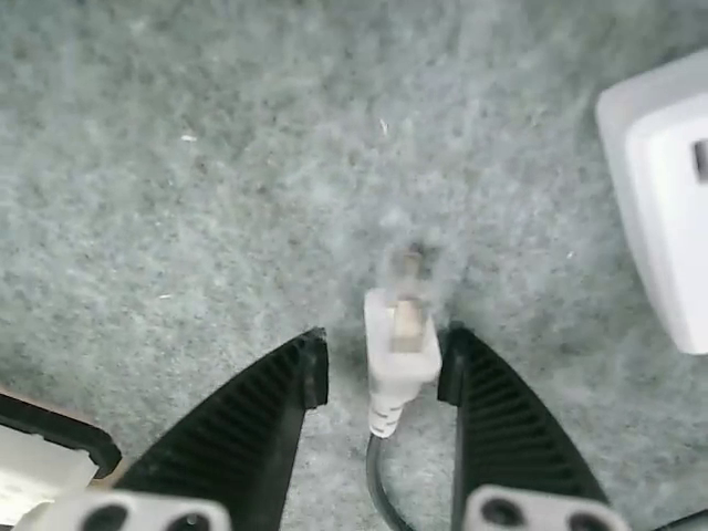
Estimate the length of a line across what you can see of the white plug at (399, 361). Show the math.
Physical size ≈ 1.6 cm
Edges: (369, 363), (441, 360)
Size in the image = √((441 - 369)² + (363 - 360)²) = 72 px
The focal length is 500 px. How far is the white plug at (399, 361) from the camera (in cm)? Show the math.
Distance from the camera = focal length · physical size / size in the image = 500 · 1.6 / 72 = 11.1 cm
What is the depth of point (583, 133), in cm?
9.1
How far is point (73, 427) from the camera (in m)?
0.159
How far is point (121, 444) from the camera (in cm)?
16.3
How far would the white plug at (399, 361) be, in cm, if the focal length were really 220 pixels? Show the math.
Distance from the camera = focal length · physical size / size in the image = 220 · 1.6 / 72 = 4.9 cm
